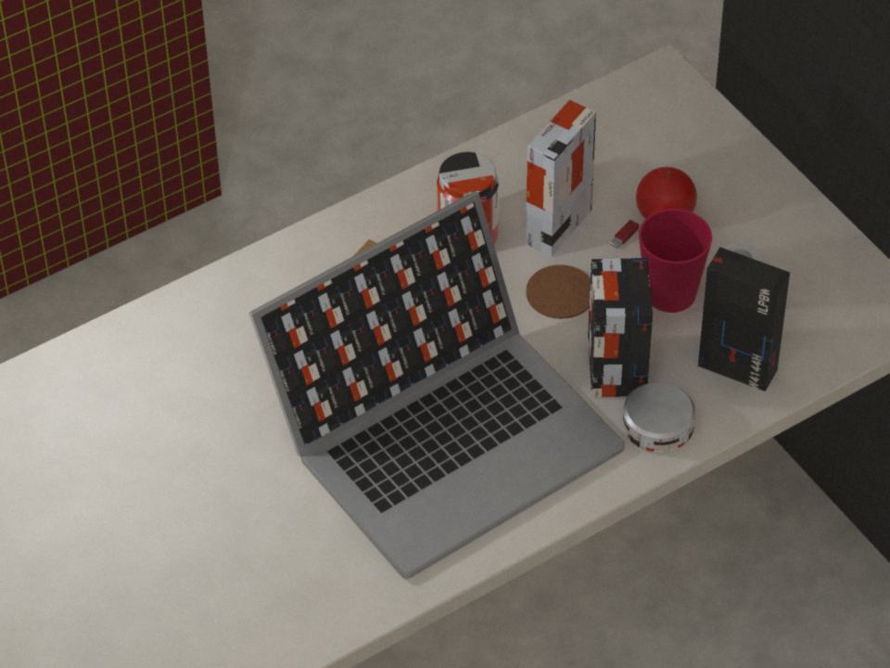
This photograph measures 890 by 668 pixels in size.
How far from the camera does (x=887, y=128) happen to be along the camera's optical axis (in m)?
3.524

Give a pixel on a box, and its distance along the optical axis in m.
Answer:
[560, 177], 3.384 m

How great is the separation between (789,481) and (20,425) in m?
1.315

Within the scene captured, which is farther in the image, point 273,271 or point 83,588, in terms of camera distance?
point 273,271

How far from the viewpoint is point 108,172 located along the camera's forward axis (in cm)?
432.6

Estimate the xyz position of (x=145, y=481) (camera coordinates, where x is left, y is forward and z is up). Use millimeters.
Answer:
(351, 3255, -173)

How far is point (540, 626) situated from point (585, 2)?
1299mm

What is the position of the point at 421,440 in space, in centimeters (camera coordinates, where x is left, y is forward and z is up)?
(2.8, 327.5, -12.5)

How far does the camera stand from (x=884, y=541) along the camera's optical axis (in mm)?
4024

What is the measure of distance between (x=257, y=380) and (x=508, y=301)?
0.317m

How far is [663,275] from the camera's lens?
335.2 centimetres

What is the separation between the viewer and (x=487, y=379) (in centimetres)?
333.3

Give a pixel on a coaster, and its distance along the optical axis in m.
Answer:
(559, 291), 3.434 m

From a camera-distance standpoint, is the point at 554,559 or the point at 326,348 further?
the point at 554,559

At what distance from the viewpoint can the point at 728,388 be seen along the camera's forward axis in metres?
3.338

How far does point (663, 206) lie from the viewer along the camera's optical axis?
11.342 ft

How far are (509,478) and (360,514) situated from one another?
18.0cm

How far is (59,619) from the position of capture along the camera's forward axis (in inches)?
123.28
